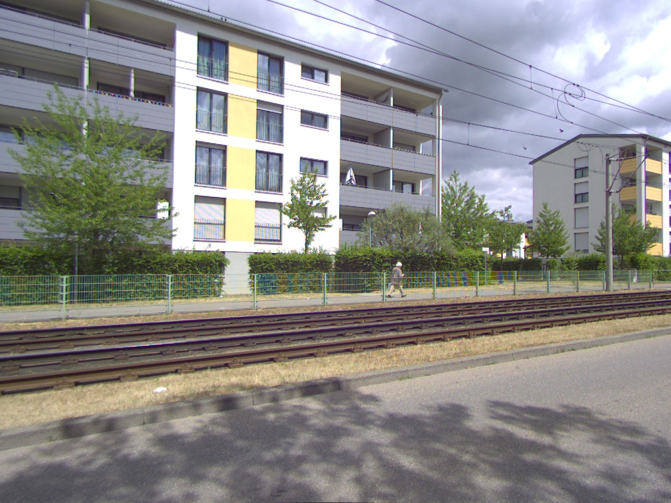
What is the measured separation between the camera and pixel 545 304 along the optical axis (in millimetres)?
15090

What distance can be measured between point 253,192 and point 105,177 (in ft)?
29.2

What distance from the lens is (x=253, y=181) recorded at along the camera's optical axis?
2294 cm

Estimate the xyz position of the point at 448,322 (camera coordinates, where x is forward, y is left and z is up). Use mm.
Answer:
(10904, -2967, -1789)

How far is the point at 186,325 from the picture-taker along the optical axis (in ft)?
29.5

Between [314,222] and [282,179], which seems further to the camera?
[282,179]

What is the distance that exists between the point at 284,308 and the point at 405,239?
437 inches

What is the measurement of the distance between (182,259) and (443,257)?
47.7 feet

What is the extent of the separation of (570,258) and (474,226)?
1062 cm

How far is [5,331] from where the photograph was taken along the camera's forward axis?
856 cm

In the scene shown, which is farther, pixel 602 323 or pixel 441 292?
pixel 441 292

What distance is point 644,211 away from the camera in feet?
139

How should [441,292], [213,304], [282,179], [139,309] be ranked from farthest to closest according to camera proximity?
[282,179] → [441,292] → [213,304] → [139,309]

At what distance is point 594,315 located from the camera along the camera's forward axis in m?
11.8

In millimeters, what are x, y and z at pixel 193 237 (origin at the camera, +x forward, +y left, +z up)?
(21100, 7309, 698)

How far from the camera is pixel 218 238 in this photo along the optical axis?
2179cm

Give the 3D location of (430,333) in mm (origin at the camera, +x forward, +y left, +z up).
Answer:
(8711, -2009, -1648)

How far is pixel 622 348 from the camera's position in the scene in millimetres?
6737

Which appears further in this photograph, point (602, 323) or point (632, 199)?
point (632, 199)

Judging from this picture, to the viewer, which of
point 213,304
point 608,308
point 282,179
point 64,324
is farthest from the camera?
point 282,179

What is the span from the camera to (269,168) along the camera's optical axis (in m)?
23.7

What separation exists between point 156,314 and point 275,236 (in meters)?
12.7

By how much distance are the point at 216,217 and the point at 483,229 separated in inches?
841
